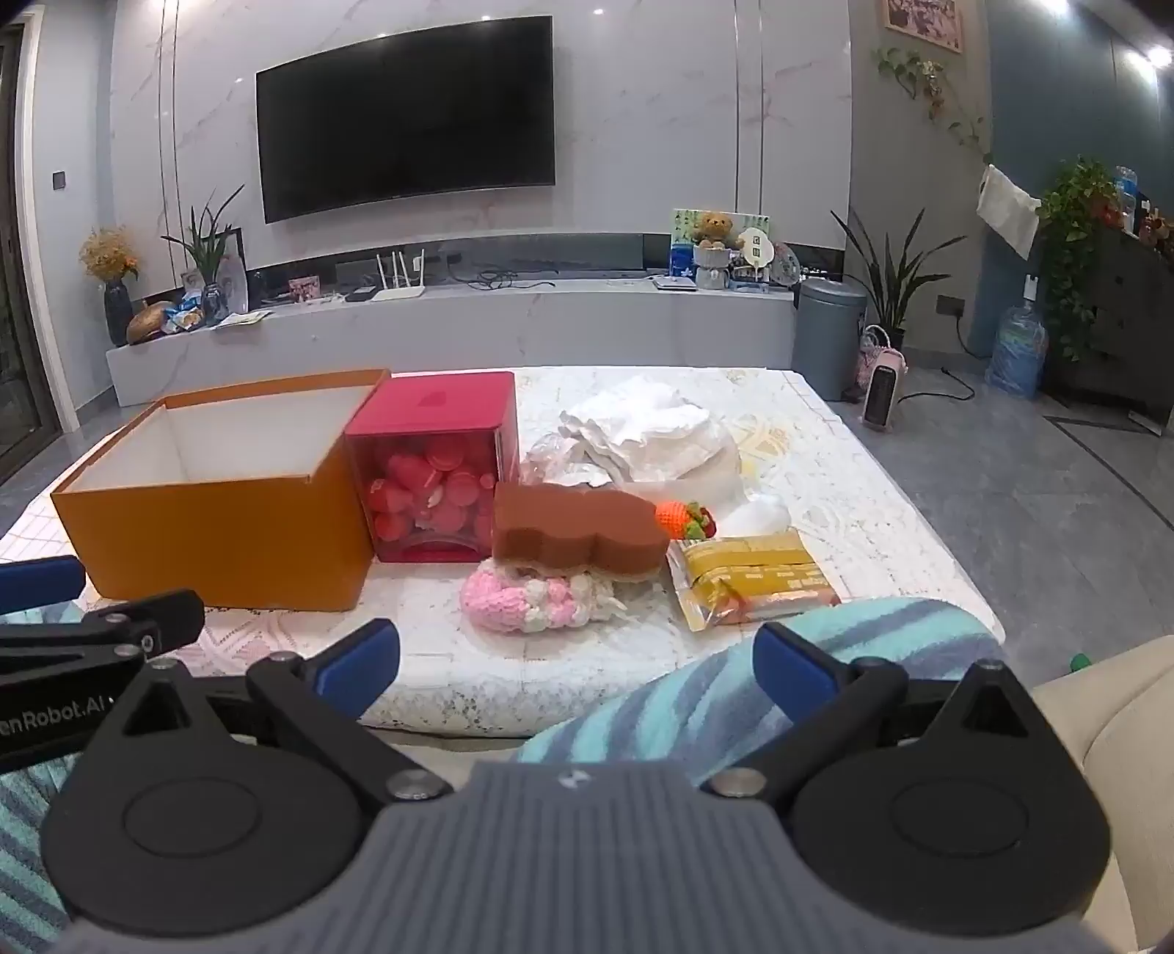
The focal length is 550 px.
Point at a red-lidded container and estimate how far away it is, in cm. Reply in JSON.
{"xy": [430, 442], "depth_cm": 37.4}
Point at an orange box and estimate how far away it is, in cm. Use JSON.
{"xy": [226, 494], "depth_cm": 31.3}
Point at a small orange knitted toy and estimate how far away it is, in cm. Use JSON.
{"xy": [687, 521], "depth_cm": 40.3}
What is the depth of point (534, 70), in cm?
144.3
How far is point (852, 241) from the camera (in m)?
1.764
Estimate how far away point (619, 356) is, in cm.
185.7
